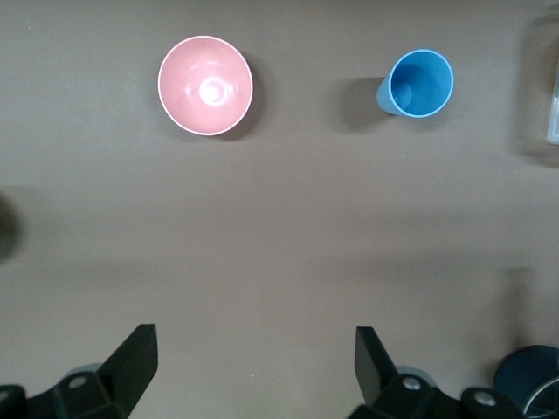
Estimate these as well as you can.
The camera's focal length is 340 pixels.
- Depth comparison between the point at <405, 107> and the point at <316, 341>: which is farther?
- The point at <316, 341>
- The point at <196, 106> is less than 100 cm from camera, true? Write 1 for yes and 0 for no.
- 1
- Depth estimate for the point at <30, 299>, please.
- 59.9 cm
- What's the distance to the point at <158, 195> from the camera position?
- 56.1 cm
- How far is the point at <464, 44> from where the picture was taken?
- 51.3 cm
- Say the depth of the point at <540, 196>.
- 55.6 cm
